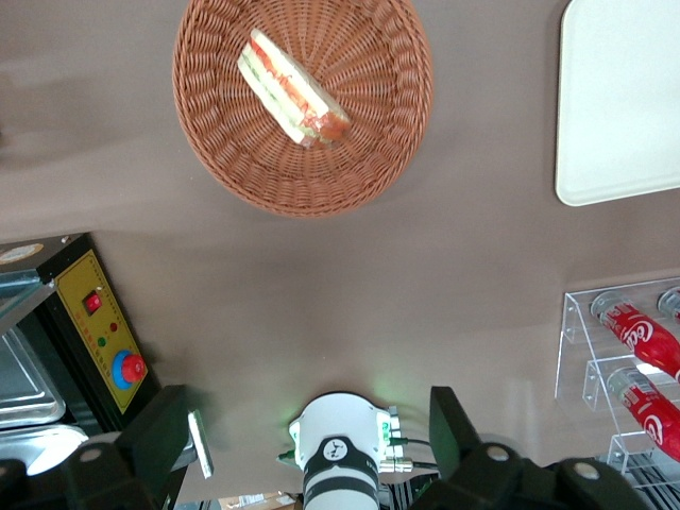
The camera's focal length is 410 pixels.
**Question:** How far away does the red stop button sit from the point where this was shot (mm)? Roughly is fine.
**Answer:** 623

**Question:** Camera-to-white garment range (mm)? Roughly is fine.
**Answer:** Not in this picture

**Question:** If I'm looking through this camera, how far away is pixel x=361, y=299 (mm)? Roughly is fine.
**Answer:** 648

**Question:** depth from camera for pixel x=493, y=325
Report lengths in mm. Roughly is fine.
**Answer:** 675

